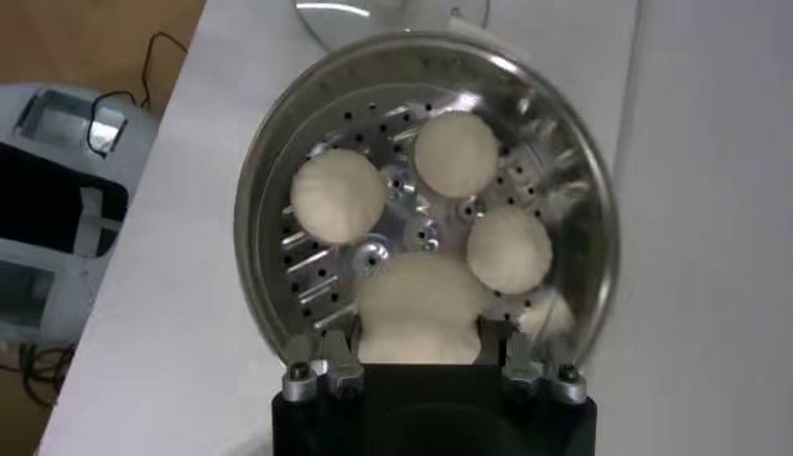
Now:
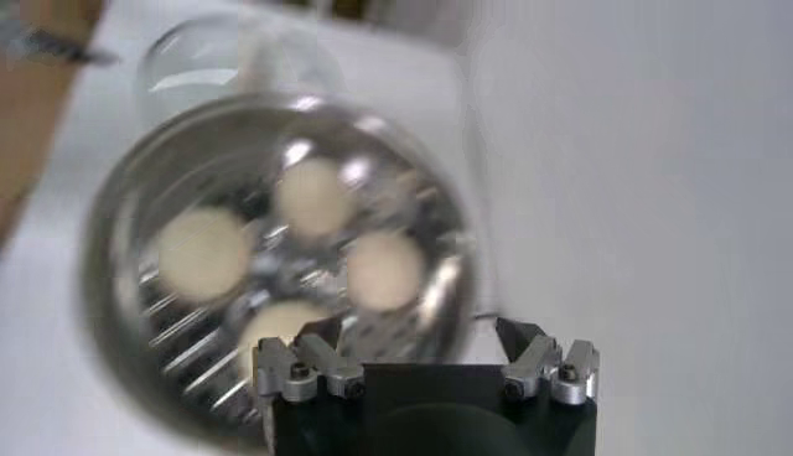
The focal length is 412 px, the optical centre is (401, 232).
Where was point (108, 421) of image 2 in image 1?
[195, 333]
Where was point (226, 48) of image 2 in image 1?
out of view
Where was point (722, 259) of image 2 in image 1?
out of view
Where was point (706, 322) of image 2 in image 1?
out of view
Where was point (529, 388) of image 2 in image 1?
on the gripper
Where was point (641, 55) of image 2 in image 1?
out of view
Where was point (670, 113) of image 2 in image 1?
out of view
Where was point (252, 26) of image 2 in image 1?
out of view
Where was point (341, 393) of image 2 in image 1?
on the gripper
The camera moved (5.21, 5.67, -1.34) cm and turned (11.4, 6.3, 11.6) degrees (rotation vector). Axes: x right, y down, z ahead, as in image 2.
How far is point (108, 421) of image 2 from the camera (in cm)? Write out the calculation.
Same point in image 1: (195, 333)
Lens distortion: small
With the camera's turn undone = (195, 333) rotated by (-11.4, -6.3, -11.6) degrees = (152, 488)
Shift in y = 488 - 421 = 67 px
Pixels from centre = 488 - 232 = 256 px
Depth = (focal length · move down - pixels from centre · move ahead) / shift = (412 · 5.67 - 256 · (-1.34)) / 67 = (2336.04 - (-343.04)) / 67 = 2679.08 / 67 = 40.0 cm
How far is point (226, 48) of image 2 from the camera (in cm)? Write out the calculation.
Same point in image 1: out of view, so can't triangulate
Depth ≈ 61.0 cm
